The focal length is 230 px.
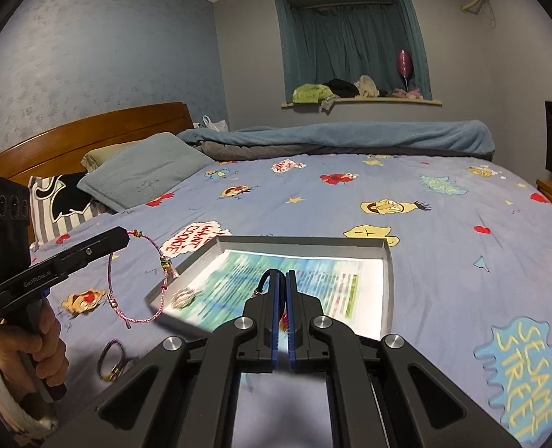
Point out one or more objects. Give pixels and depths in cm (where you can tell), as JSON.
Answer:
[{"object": "printed paper", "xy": [319, 277], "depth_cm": 30.0}, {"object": "wooden headboard", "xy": [79, 137]}, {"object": "dark bracelet", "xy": [113, 358]}, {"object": "shallow grey tray", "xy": [387, 277], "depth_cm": 23.9}, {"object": "bed", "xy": [449, 211], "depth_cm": 38.5}, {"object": "pink cord bracelet", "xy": [135, 277]}]

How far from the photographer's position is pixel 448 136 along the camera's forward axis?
77.4 centimetres

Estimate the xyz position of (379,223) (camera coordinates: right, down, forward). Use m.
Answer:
(0.199, -0.001, 0.404)

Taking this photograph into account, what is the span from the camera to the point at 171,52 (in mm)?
1444

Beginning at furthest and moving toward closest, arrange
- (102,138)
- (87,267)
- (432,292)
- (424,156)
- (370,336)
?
(102,138)
(424,156)
(87,267)
(432,292)
(370,336)

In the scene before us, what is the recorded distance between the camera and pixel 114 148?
99.4 centimetres

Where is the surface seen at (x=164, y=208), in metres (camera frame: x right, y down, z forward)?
(-0.367, -0.052, 0.687)

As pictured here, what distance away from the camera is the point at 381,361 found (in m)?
0.06

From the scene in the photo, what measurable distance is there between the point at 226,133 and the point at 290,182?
2.534 ft

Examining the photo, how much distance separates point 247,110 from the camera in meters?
2.29

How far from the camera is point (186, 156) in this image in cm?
117.4

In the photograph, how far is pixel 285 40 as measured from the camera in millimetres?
1778

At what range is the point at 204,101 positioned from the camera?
6.447 feet

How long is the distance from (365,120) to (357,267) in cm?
207.4

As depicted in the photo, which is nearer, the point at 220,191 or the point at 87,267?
the point at 87,267

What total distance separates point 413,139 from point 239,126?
2009mm

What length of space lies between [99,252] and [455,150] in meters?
1.21

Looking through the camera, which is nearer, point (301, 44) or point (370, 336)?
point (370, 336)
